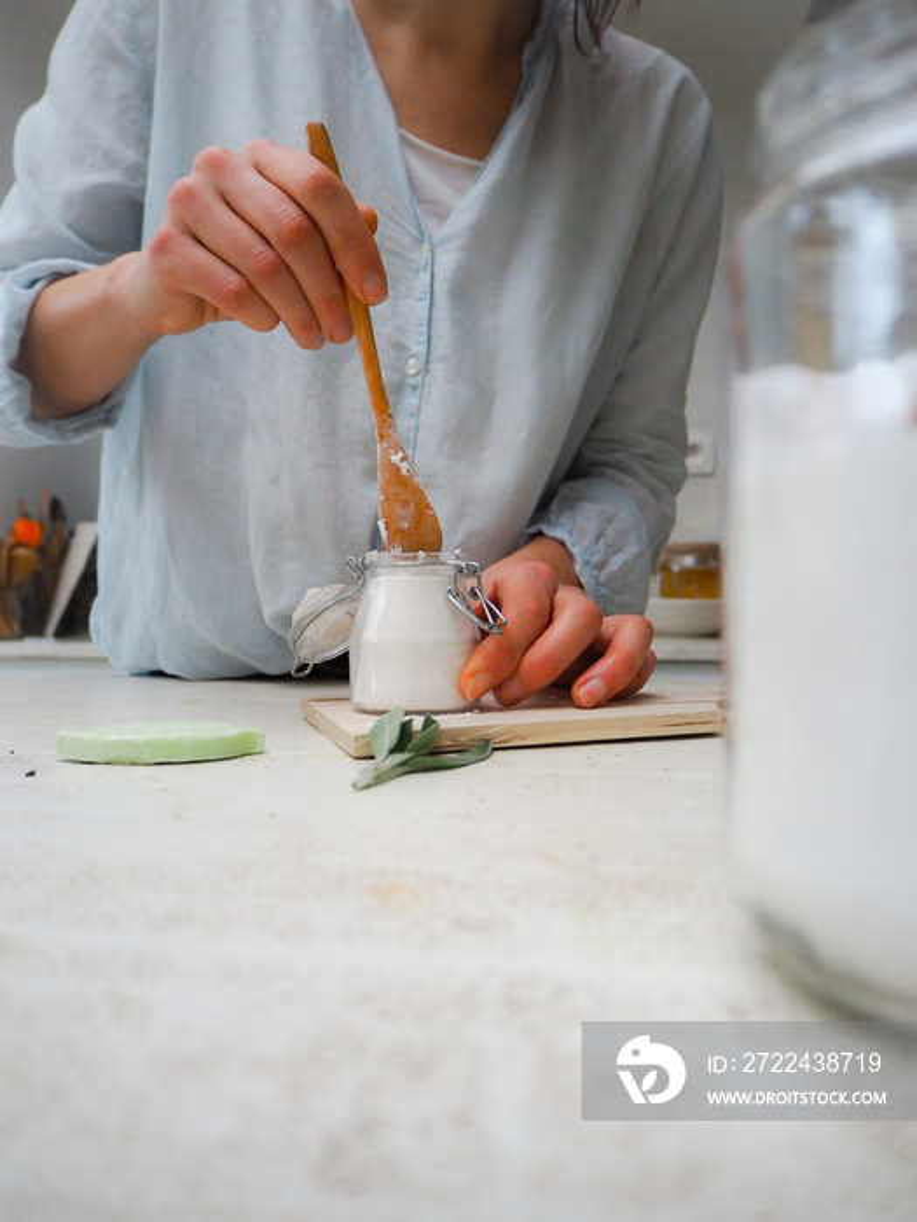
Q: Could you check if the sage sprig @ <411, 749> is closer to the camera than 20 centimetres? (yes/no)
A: No
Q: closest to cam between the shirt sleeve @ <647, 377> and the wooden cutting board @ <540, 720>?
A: The wooden cutting board
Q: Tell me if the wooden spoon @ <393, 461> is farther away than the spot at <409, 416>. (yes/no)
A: No
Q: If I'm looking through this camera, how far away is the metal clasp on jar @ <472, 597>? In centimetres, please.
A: 64.0 centimetres
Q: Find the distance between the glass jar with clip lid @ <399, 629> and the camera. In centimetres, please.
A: 60.9 centimetres
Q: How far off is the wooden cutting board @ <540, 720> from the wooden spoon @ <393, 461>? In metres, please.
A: 0.135 metres
